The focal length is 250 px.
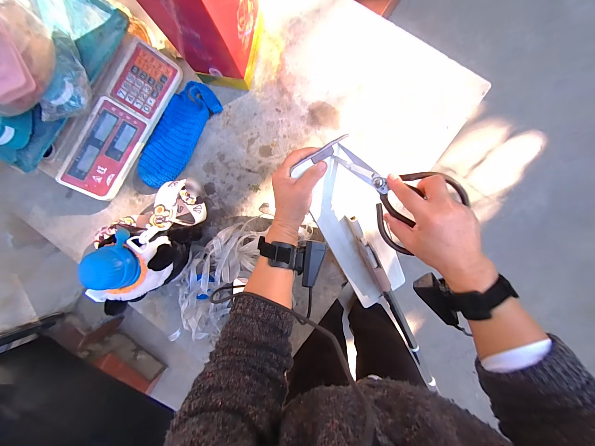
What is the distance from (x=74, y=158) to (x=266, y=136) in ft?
1.223

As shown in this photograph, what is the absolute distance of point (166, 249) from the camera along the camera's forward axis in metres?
0.432

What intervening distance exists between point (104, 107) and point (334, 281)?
55.6cm

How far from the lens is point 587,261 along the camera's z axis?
3.468 ft

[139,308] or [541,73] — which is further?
[541,73]

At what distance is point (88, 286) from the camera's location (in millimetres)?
374

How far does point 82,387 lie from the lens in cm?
82.3

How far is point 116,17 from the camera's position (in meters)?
0.446

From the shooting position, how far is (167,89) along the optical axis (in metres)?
0.513

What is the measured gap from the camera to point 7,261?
76.3 centimetres

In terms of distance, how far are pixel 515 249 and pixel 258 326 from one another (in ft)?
4.237

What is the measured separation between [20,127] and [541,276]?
1.735m

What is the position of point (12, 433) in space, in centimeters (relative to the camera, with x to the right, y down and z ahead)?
(-78.9, 58.4, 69.1)

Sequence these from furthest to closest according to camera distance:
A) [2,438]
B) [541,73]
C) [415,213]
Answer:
[541,73] → [2,438] → [415,213]

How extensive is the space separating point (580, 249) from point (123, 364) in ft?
6.769

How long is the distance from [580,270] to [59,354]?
2.076 meters

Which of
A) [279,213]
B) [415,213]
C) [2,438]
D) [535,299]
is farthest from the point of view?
[535,299]

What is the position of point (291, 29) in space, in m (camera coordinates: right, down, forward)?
(-0.013, -0.404, 0.521)

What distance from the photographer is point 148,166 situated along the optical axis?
53.3 cm

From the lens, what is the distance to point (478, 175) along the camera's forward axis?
1112 millimetres

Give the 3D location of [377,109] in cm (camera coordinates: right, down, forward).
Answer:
(16.0, -22.8, 50.1)

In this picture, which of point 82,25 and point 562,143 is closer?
point 82,25

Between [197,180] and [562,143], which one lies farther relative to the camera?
[562,143]
